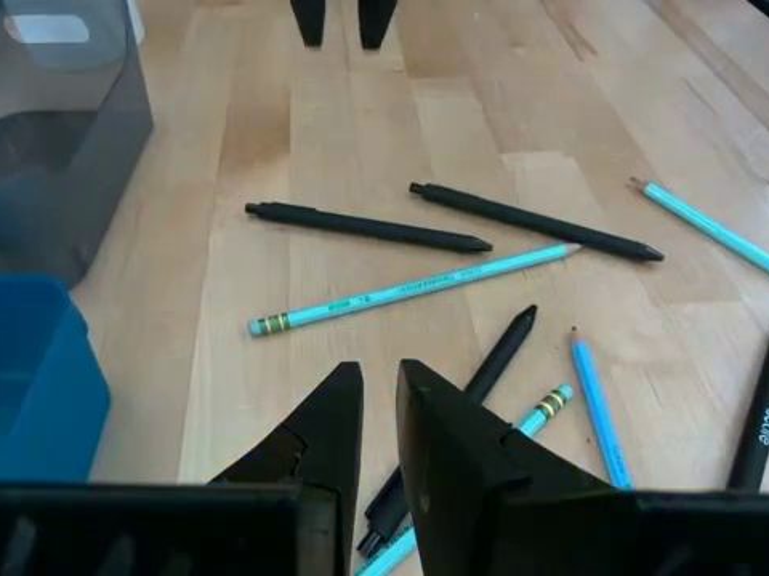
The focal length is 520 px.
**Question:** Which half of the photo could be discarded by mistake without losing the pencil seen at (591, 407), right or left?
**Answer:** left

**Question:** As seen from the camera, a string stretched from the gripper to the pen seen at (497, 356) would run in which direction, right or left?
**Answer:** right

